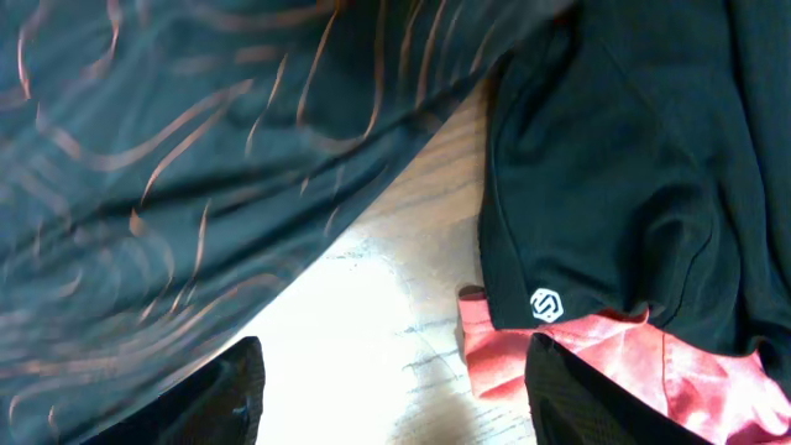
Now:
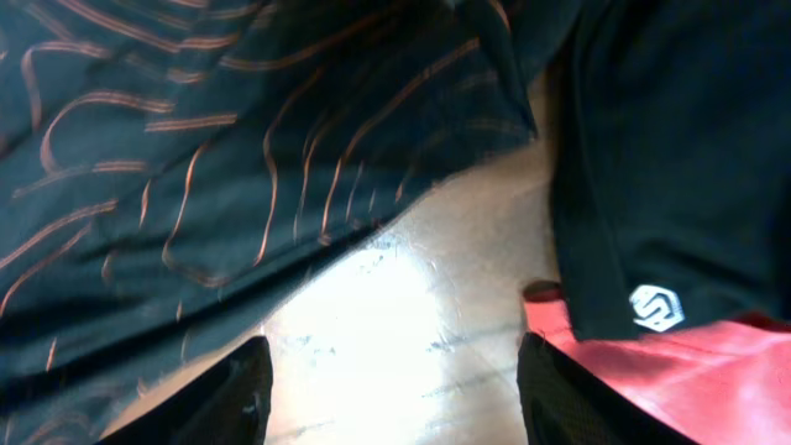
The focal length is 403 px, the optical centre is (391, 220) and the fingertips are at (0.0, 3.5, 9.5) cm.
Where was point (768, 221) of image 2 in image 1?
[615, 247]
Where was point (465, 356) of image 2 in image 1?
[415, 342]
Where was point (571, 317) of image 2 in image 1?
[491, 312]
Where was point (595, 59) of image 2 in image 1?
[505, 135]
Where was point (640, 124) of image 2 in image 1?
[534, 179]
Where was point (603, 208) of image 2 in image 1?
[510, 234]
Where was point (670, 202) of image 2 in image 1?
[554, 232]
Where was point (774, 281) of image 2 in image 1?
[620, 286]
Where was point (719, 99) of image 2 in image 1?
[583, 165]
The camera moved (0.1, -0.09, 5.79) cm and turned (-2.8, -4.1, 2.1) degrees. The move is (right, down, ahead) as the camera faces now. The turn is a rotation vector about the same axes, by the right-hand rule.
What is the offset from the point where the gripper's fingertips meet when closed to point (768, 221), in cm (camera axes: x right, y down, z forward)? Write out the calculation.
Match in image 1: (615, 247)
Lens distortion: small
With the camera's turn undone = (615, 247) rotated by (2.8, 4.1, -2.1) degrees = (654, 219)
Disparity in x = 654 - 768 = -114 px
Pixels from centre = 654 - 391 = 263 px
Depth = (focal length * move right - pixels from centre * move ahead) / disparity = (403 * 0.1 - 263 * 5.79) / (-114) = (40.3 - 1522.77) / (-114) = -1482.47 / (-114) = 13.0 cm
Right of the camera = (x - centre x) * depth / focal length = (768 - 391) * 13.0 / 403 = 12.2 cm
Down from the camera = (y - centre y) * depth / focal length = (221 - 220) * 13.0 / 403 = 0.0 cm
From the fingertips = (right, down, depth) - fingertips = (12.2, 0.0, 13.0) - (0.0, 3.5, 9.5) = (12.2, -3.5, 3.5) cm
Between the fingers? no
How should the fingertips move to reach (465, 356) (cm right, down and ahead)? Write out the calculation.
Match in image 1: (415, 342)
Lens distortion: small
With the camera's turn undone = (415, 342) rotated by (2.8, 4.1, -2.1) degrees = (448, 320)
Disparity in y = 320 - 356 = -36 px
Pixels from centre = 320 - 220 = 100 px
Depth = (focal length * move down - pixels from centre * move ahead) / disparity = (403 * (-0.09) - 100 * 5.79) / (-36) = (-36.27 - 579) / (-36) = -615.27 / (-36) = 17.1 cm
Right of the camera = (x - centre x) * depth / focal length = (465 - 391) * 17.1 / 403 = 3.1 cm
Down from the camera = (y - centre y) * depth / focal length = (356 - 220) * 17.1 / 403 = 5.8 cm
From the fingertips = (right, down, depth) - fingertips = (3.1, 5.8, 17.1) - (0.0, 3.5, 9.5) = (3.1, 2.3, 7.6) cm
Between the fingers? no
